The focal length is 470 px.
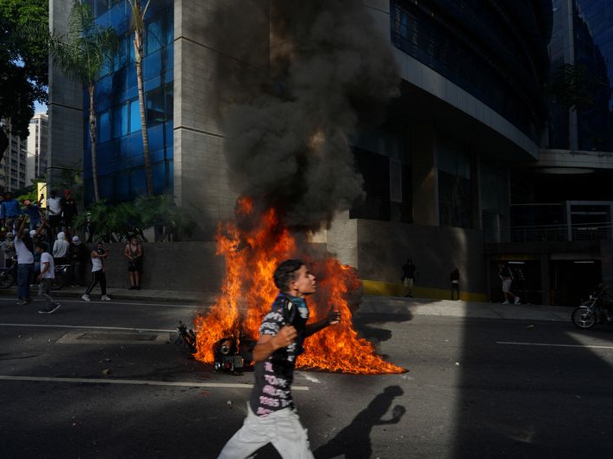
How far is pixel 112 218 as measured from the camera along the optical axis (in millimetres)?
15013

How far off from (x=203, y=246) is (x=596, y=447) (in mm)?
11619

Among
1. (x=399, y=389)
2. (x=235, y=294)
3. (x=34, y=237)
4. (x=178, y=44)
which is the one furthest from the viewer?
(x=178, y=44)

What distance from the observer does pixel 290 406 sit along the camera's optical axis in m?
2.86

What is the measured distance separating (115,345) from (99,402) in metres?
2.55

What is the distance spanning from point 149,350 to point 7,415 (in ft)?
8.78

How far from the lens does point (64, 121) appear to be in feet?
74.1

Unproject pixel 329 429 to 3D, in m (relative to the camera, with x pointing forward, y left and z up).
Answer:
(4.29, -0.21, -1.83)

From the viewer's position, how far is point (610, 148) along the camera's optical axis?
44061 mm

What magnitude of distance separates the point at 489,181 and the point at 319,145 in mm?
25085

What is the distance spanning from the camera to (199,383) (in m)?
5.59

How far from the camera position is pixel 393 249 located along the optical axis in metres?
18.0

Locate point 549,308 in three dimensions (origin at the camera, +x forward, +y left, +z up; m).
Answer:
(14.77, -7.69, -2.51)

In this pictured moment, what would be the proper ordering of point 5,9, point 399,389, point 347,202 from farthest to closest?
point 5,9 > point 347,202 > point 399,389

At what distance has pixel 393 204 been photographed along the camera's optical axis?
23.3 metres

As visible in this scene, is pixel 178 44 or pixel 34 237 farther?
pixel 178 44

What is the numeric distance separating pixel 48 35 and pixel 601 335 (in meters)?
21.8

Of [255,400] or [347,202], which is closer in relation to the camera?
[255,400]

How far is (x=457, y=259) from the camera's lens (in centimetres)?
2241

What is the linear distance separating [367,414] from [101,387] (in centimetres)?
303

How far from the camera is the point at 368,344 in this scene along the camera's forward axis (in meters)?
7.00

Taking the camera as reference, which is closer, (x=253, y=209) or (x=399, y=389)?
(x=399, y=389)

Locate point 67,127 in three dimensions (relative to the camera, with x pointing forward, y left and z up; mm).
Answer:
(22656, 11438, 4916)
